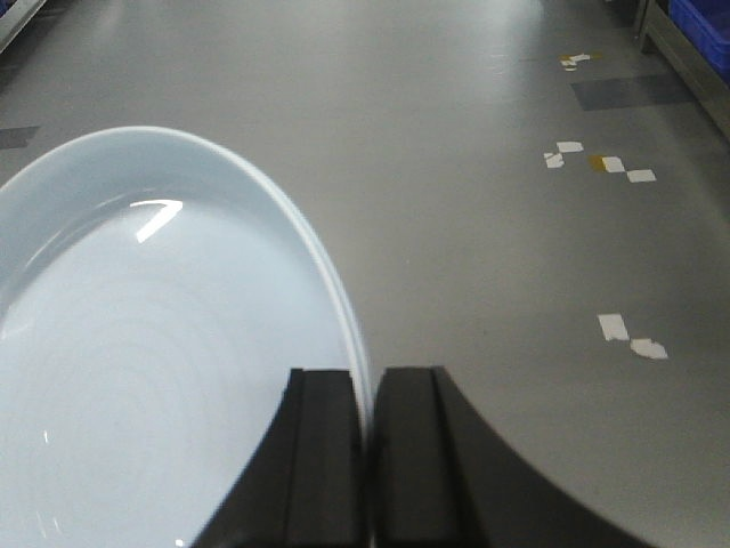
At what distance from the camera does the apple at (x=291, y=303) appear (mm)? The camera can't see the apple from here.
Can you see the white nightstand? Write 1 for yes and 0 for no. 0
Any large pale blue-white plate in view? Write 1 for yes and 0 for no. 1
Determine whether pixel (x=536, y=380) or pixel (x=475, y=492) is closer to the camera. Pixel (x=475, y=492)
